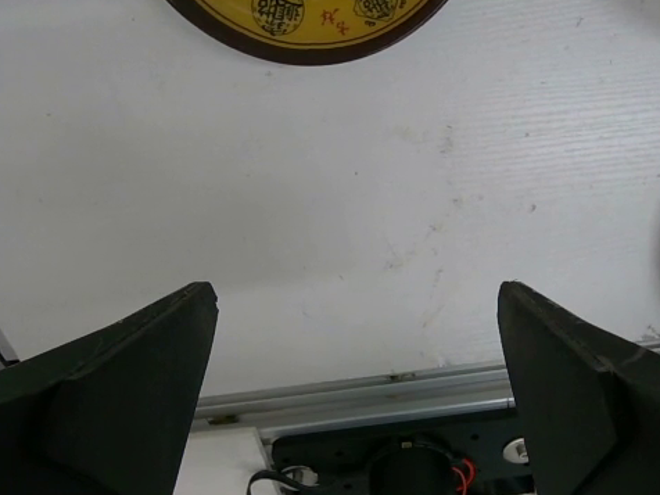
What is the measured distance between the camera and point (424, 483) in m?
0.36

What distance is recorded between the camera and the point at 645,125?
10.53 inches

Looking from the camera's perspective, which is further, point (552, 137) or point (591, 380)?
point (552, 137)

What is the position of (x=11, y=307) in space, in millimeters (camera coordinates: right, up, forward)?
(-190, -36, 340)

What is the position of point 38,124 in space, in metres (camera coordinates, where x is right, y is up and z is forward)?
(-0.144, 0.061, 0.277)

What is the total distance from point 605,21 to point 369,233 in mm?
159

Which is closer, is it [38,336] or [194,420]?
[38,336]

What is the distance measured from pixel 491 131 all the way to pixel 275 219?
125 millimetres

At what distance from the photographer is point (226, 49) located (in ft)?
0.83

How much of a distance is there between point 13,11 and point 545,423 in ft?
0.89

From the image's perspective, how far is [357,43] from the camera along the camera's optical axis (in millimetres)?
234

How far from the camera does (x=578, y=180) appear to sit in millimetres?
286

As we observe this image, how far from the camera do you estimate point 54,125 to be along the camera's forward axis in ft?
0.91

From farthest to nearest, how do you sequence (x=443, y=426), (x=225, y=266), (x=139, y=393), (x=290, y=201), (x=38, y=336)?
1. (x=443, y=426)
2. (x=38, y=336)
3. (x=225, y=266)
4. (x=290, y=201)
5. (x=139, y=393)

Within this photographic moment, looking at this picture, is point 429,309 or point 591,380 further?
point 429,309

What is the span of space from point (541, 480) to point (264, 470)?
343mm

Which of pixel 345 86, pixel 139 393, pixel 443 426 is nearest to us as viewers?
pixel 139 393

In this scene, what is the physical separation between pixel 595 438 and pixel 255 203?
0.24 metres

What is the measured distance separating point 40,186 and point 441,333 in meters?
0.25

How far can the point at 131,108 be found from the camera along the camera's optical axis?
0.27 metres

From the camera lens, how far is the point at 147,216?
0.999 ft

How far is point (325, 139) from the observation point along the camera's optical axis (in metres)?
0.28

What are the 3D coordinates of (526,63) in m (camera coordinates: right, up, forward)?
(0.095, 0.089, 0.252)
